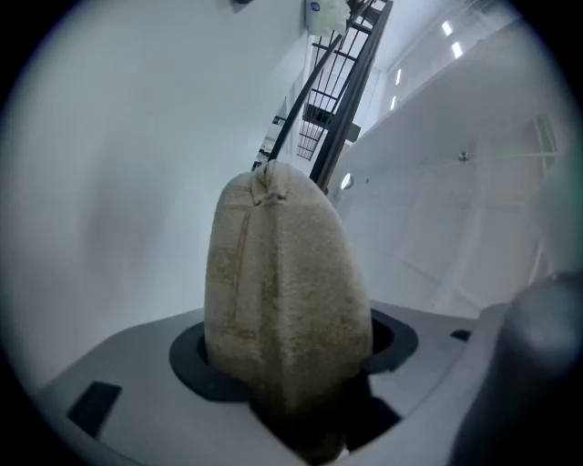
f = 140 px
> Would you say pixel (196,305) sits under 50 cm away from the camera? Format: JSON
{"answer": true}
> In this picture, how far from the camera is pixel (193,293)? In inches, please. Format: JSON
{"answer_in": 11.4}
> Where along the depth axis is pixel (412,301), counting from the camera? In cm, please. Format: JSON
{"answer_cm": 99.1}
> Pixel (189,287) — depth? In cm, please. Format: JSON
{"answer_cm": 26.9}
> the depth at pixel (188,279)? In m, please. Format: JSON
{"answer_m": 0.262}
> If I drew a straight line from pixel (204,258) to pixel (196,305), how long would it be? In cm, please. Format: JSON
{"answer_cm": 13.3}
